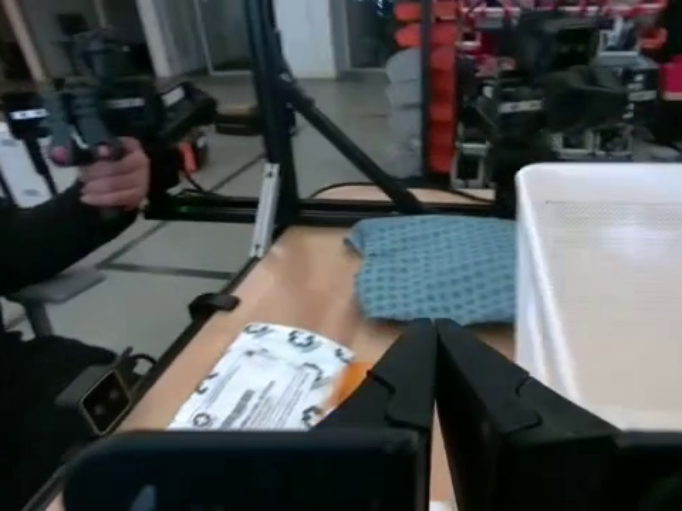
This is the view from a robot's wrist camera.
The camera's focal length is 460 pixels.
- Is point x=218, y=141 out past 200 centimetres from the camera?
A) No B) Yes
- B) Yes
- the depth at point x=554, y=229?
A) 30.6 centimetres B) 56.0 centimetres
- A) 30.6 centimetres
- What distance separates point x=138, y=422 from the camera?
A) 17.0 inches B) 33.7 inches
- A) 17.0 inches
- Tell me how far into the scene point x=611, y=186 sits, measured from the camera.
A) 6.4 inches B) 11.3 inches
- B) 11.3 inches
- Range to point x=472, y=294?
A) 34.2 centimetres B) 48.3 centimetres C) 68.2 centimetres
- B) 48.3 centimetres
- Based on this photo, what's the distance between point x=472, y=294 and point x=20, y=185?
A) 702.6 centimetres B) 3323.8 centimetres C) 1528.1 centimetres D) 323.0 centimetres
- D) 323.0 centimetres
